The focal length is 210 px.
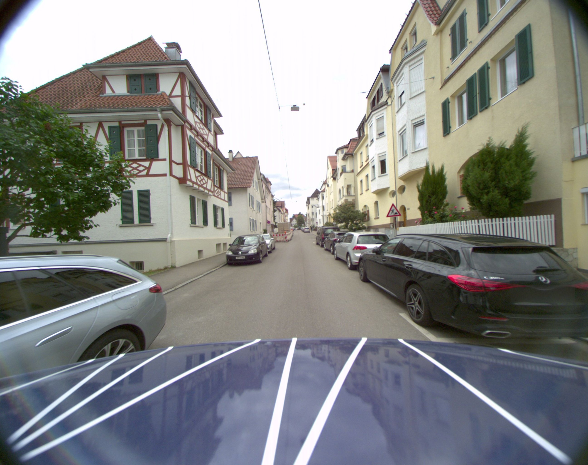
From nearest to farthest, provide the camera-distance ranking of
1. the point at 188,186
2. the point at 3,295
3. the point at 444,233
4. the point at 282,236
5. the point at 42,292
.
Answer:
the point at 3,295
the point at 42,292
the point at 444,233
the point at 188,186
the point at 282,236

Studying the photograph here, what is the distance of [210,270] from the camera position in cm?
952

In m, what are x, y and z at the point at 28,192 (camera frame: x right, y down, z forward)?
(-5.66, -0.89, 4.39)

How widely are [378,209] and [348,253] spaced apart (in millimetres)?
14045

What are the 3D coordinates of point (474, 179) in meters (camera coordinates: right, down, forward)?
(5.71, -1.75, 6.57)

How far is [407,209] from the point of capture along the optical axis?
14.1m

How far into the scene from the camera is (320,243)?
18077 millimetres

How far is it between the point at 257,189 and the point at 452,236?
2641 centimetres

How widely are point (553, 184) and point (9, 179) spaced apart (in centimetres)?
1400

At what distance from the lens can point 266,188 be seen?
38.7 meters

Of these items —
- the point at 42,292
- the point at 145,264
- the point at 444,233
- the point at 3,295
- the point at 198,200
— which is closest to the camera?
the point at 3,295

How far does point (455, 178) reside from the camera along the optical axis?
9.73 m

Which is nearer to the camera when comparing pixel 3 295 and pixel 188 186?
pixel 3 295

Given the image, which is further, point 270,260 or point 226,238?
point 226,238

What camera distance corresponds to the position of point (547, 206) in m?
6.16

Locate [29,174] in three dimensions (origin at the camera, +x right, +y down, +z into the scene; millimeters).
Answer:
(-5253, -1182, 4086)

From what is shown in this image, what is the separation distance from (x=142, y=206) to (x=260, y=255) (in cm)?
591

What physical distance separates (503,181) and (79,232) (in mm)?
12256

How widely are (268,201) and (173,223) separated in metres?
31.3

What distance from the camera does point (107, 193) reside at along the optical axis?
519cm

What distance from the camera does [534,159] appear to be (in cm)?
650

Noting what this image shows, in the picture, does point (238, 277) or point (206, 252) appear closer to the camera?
point (238, 277)

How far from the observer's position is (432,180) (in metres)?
9.62
